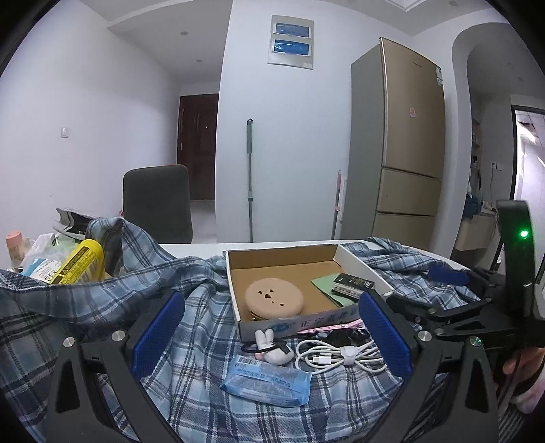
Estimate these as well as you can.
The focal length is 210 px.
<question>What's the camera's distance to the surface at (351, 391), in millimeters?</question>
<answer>Its depth is about 158 mm.</answer>
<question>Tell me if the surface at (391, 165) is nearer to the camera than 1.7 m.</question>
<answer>yes</answer>
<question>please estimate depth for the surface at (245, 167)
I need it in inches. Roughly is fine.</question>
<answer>Somewhere near 54 in.</answer>
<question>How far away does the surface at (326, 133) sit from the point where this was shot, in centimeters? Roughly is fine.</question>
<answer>Close to 134 cm.</answer>
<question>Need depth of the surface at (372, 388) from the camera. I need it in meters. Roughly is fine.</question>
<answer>About 0.16 m from the camera.</answer>
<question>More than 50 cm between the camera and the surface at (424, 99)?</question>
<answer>yes</answer>
